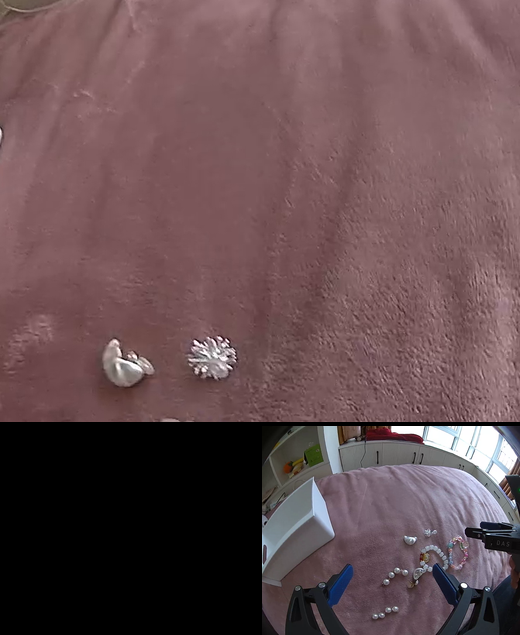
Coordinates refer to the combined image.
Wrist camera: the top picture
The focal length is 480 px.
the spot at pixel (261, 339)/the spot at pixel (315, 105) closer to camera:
the spot at pixel (261, 339)
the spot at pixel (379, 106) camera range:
247 mm
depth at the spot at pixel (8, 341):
253 mm
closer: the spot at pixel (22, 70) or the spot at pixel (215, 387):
the spot at pixel (215, 387)
